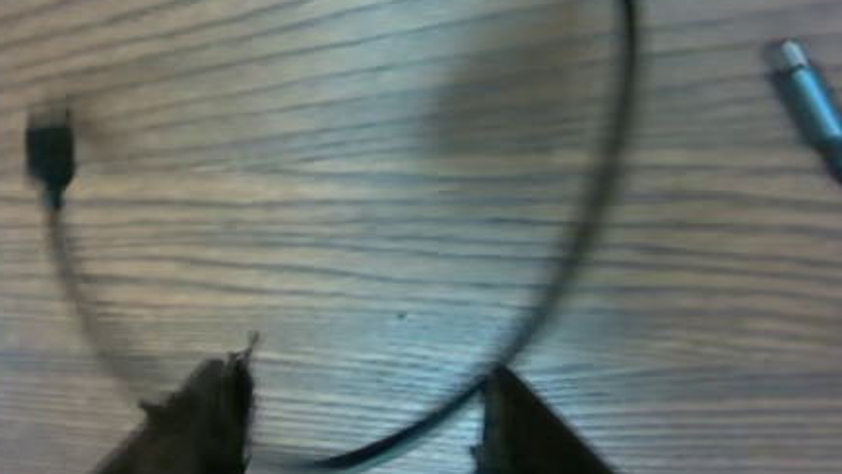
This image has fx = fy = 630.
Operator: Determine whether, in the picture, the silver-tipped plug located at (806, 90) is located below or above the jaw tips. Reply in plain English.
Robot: In the picture, the silver-tipped plug located at (806, 90) is above the jaw tips.
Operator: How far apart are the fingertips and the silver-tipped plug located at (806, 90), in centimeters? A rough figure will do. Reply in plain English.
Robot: The silver-tipped plug located at (806, 90) lies roughly 14 centimeters from the fingertips.
